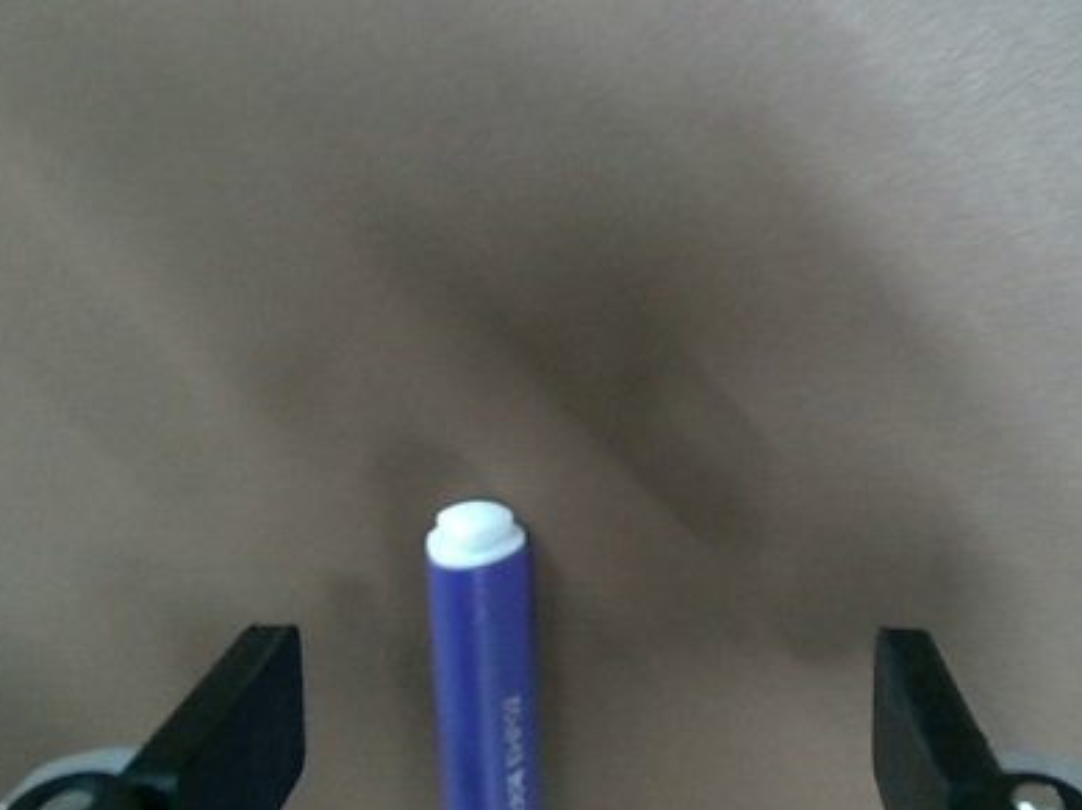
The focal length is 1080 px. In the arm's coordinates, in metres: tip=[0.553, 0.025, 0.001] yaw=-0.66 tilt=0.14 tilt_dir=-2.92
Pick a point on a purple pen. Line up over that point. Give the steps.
Purple pen: pixel (484, 703)
Spot straight below the gripper: (595, 633)
Offset right in the picture ≈ -0.017 m
Offset up in the picture ≈ -0.008 m
Picture right, in the arm's axes = (cos(yaw), sin(yaw)) = (cos(-0.66), sin(-0.66)) = (0.790, -0.613)
Picture up, in the arm's axes = (-sin(yaw), cos(yaw)) = (0.613, 0.790)
Move = offset right · picture right + offset up · picture up = -0.017 · (0.790, -0.613) + (-0.008) · (0.613, 0.790) = (-0.018, 0.004) m
New position = tip + move = (0.553, 0.025) + (-0.018, 0.004) = (0.535, 0.029) m
Distance to move = √((-0.018)² + 0.004²) = 0.018 m
Lined up before the move (within 0.02 m)? 0.018 < 0.02, so yes
